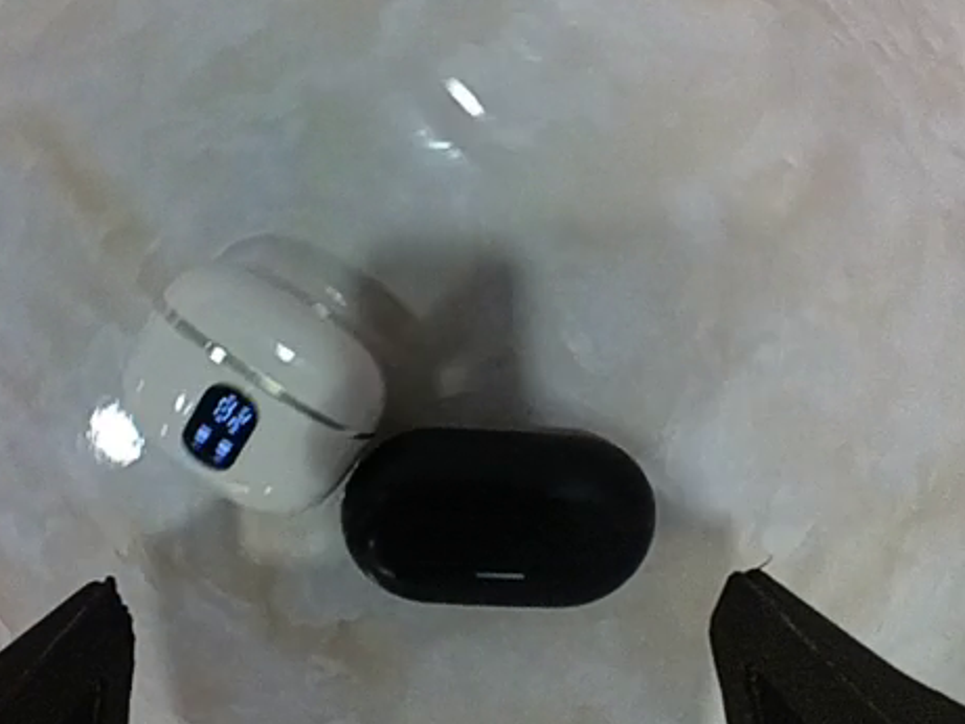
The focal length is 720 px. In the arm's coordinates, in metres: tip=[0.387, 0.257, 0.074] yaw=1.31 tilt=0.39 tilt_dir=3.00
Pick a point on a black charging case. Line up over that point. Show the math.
Black charging case: pixel (461, 515)
Going straight down, the gripper lands at: (432, 516)
Gap right in the image ~ 0.005 m
Gap up in the image ~ 0.000 m
Image right, in the arm's axes = (cos(yaw), sin(yaw)) = (cos(1.31), sin(1.31)) = (0.258, 0.966)
Image up, in the arm's axes = (-sin(yaw), cos(yaw)) = (-0.966, 0.258)
Move = gap right * image right + gap up * image up = 0.005 * (0.258, 0.966) + 0.000 * (-0.966, 0.258) = (0.001, 0.005) m
New position = tip + move = (0.387, 0.257) + (0.001, 0.005) = (0.388, 0.262) m
Length of the move = sqrt(0.001**2 + 0.005**2) = 0.005 m
Already lined up (within 0.02 m)? 0.005 < 0.02, so yes
